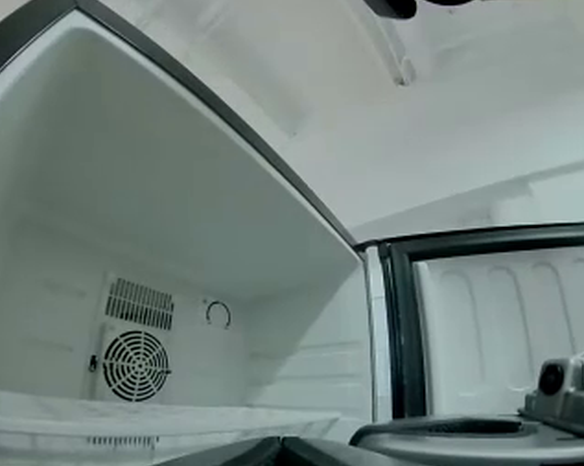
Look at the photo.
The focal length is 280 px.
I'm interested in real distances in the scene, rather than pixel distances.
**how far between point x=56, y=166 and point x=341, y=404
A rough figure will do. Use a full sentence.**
Measured in 3D, the distance from point x=56, y=166 to point x=341, y=404 is 0.41 meters.

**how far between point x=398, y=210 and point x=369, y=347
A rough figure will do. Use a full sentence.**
Measured in 3D, the distance from point x=398, y=210 to point x=369, y=347 is 2.08 meters.

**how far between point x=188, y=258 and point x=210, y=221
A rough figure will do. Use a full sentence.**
Measured in 3D, the distance from point x=188, y=258 to point x=210, y=221 is 0.08 meters.

